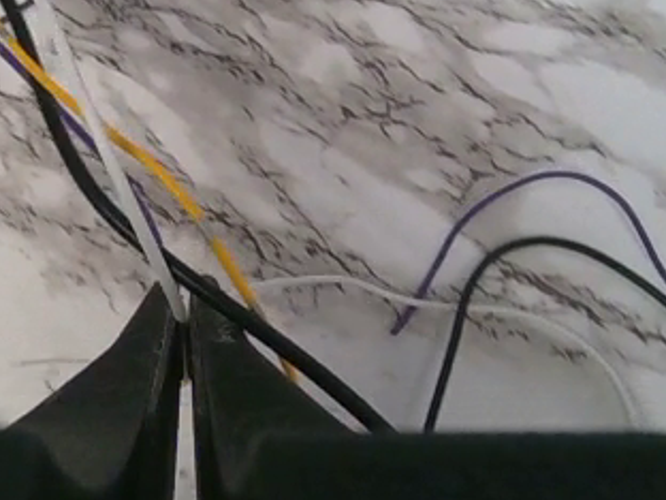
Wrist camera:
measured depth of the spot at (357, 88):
25.4 cm
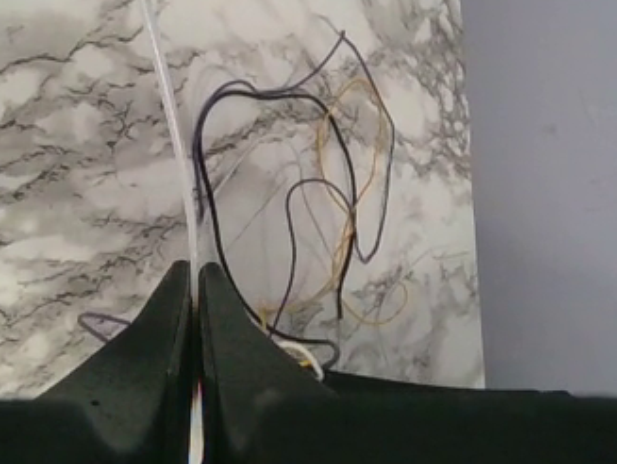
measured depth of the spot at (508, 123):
78.2 cm
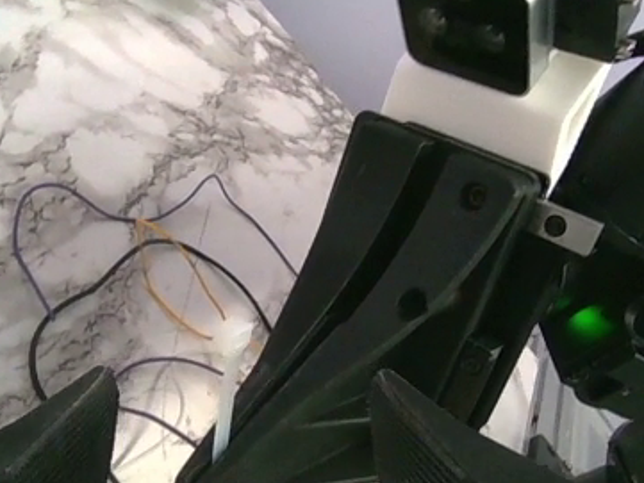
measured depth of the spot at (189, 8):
58.5 cm
